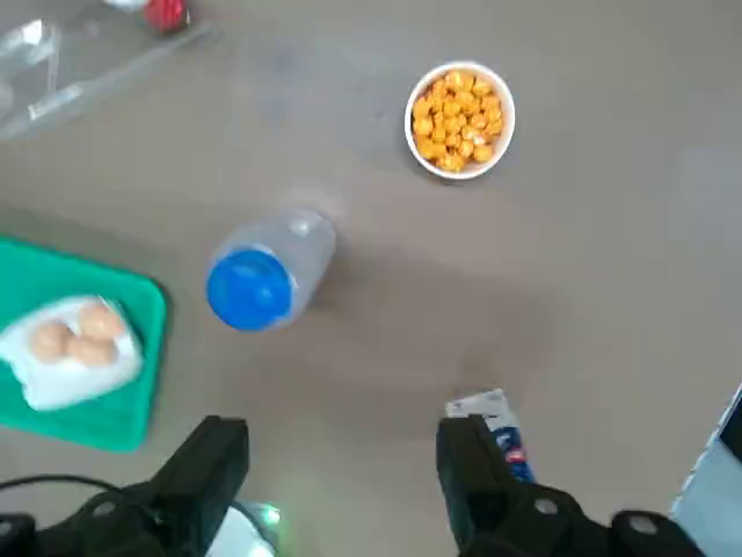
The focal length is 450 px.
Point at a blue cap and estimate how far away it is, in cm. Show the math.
Position in the image: (248, 284)
Endpoints: (214, 312), (284, 269)
Size in the image = √((284 - 214)² + (312 - 269)²) = 82 px
Physical size ≈ 6.4 cm
Depth = focal length · physical size / size in the image = 450 · 6.4 / 82 = 35.1 cm
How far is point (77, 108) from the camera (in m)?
0.54
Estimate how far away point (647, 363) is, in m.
0.61
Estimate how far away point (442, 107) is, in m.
0.48
